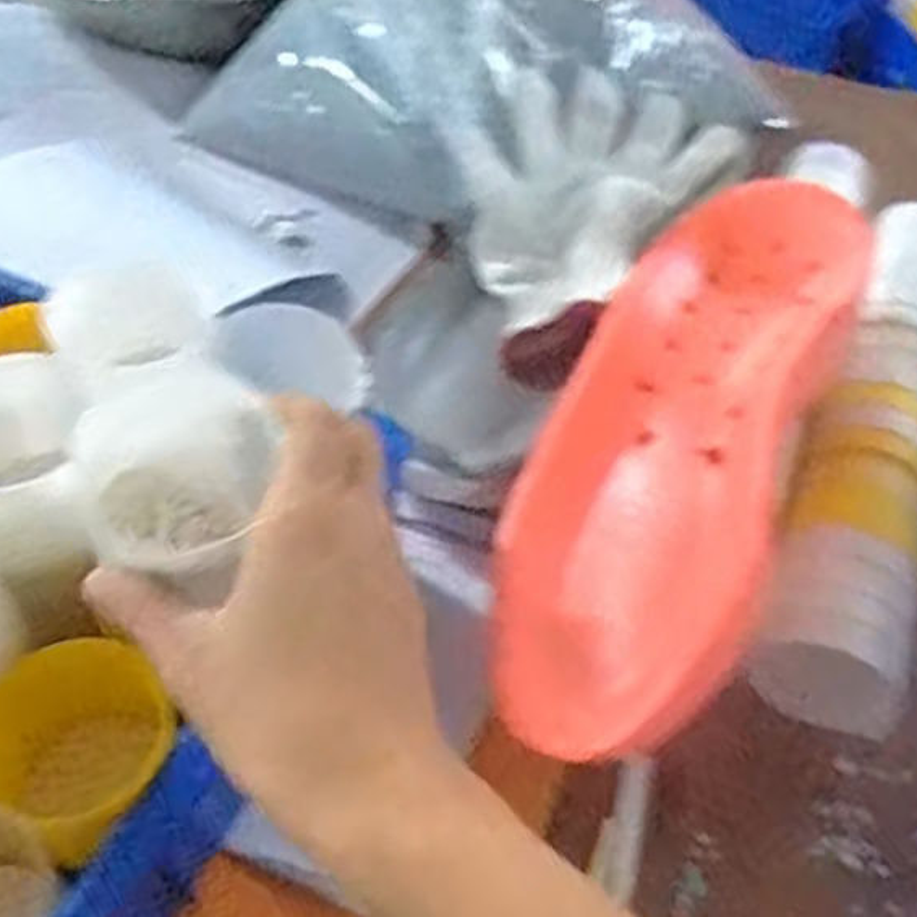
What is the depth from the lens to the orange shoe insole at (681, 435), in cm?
49.1
